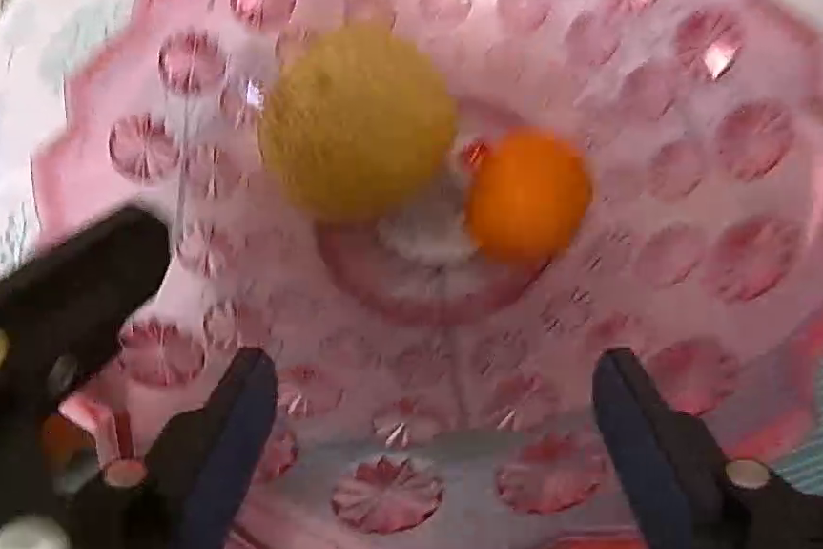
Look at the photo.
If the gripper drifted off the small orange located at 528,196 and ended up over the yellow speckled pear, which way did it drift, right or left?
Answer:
Left.
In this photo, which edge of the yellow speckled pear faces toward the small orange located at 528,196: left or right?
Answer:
Right.
